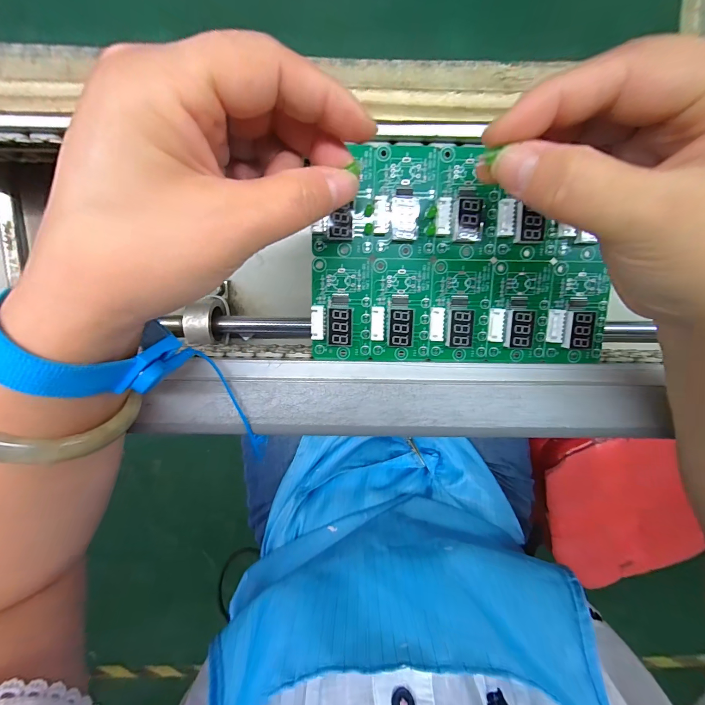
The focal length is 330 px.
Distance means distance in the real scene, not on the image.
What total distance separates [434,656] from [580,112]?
0.209 metres

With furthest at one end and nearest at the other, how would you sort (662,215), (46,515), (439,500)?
(439,500), (46,515), (662,215)

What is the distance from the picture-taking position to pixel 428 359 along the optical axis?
20.9cm

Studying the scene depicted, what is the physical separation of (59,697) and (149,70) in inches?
10.64

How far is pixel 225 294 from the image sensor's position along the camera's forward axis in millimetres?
300

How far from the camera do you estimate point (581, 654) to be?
0.519ft

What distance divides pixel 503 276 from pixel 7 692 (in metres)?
0.322

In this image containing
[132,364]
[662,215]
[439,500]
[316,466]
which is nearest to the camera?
[662,215]

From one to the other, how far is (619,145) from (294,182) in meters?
0.127

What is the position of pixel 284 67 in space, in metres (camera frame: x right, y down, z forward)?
(-0.022, -0.090, 0.104)

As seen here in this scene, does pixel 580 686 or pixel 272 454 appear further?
pixel 272 454

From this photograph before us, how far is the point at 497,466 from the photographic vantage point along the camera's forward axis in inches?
14.62

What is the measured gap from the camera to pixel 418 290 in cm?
20.1

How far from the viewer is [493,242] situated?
0.642 feet

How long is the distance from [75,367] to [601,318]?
10.70 inches

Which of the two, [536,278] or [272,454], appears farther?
[272,454]

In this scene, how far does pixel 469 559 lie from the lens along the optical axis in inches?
7.88

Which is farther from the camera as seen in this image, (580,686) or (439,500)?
(439,500)

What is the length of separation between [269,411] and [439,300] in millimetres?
124

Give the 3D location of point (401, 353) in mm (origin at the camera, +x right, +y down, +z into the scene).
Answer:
(31, 1, 208)

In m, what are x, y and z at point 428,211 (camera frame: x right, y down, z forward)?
(0.045, -0.083, 0.193)

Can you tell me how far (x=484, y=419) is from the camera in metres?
0.204

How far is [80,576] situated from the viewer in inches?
8.36
